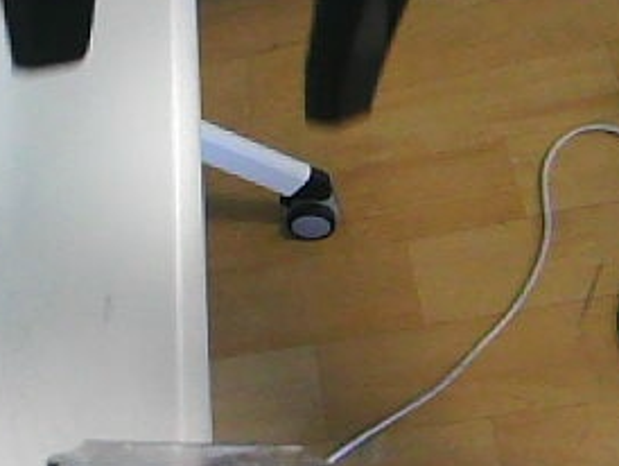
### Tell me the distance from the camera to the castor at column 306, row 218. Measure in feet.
4.7

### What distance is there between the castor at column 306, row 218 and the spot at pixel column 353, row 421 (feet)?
0.9

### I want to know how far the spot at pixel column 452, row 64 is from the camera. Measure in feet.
5.2

